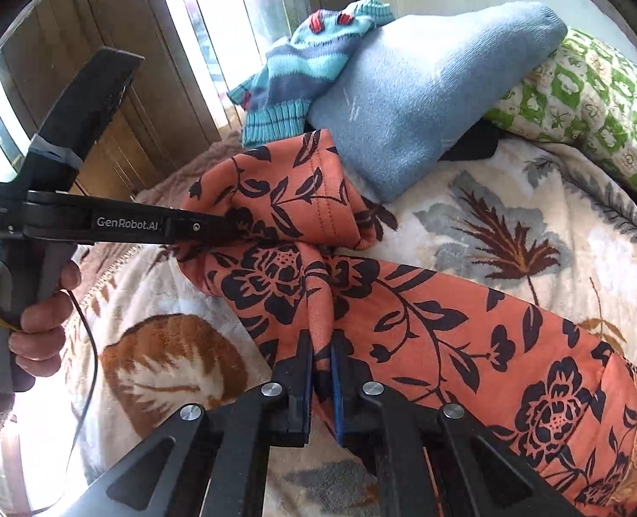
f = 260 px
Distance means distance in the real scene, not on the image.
Could you work out the distance between point column 477, row 151 and point column 382, row 64? A rough figure will do.
Answer: 132mm
Could you work out the distance between point column 150, row 292 and point column 334, row 42? A rough figure will do.
Answer: 304mm
Could you work out the distance between point column 318, row 463 and point column 371, row 420? A rough figure will do.
Answer: 80mm
Which is closer to where the photo was taken from, point column 194, row 219 or point column 382, row 64?
Answer: point column 194, row 219
Tell me by how much point column 318, row 463 is farther from the camera than point column 371, row 420. A rough figure will do.
Answer: 45mm
Point column 150, row 292 or point column 334, row 42, farther from camera?
Answer: point column 334, row 42
the depth at point column 477, row 151? A rough figure will do.
Answer: 226mm
